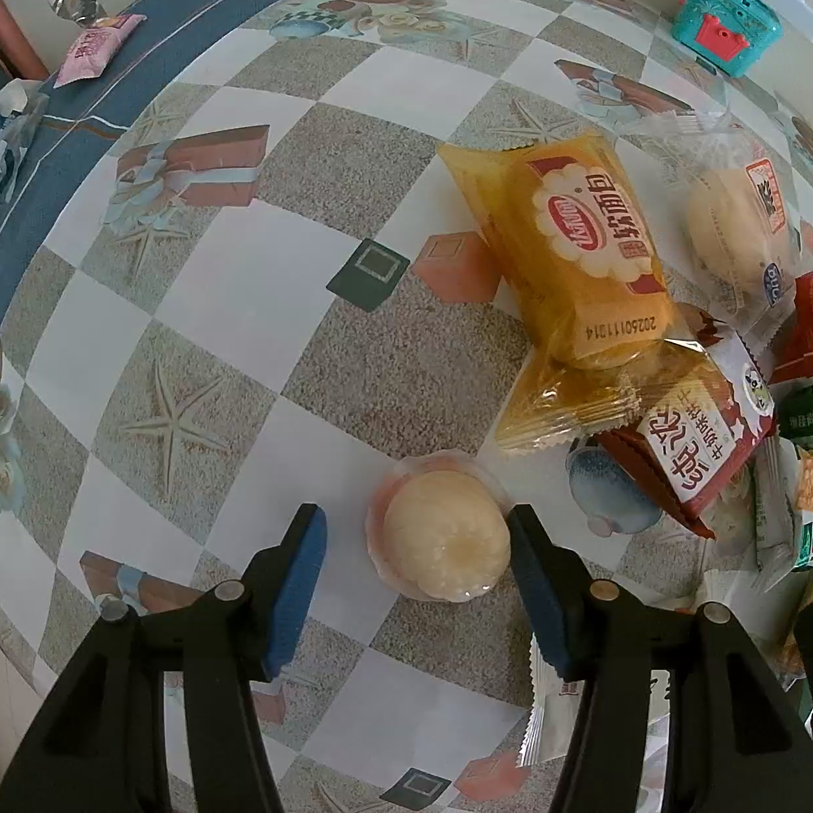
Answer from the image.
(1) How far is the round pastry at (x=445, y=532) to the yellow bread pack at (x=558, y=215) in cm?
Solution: Looks like 9.1 cm.
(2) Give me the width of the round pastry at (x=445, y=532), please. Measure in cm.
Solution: Maybe 3.6 cm.
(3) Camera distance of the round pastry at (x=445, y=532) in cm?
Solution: Its depth is about 10.0 cm.
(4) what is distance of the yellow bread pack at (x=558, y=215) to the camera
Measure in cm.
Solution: Depth: 9.7 cm.
